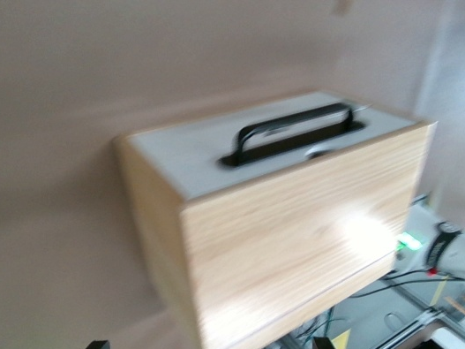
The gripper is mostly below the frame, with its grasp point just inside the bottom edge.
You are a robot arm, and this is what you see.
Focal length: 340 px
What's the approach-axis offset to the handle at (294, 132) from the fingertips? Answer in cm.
24.8

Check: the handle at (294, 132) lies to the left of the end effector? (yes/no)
No

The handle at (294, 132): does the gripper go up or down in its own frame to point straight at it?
up

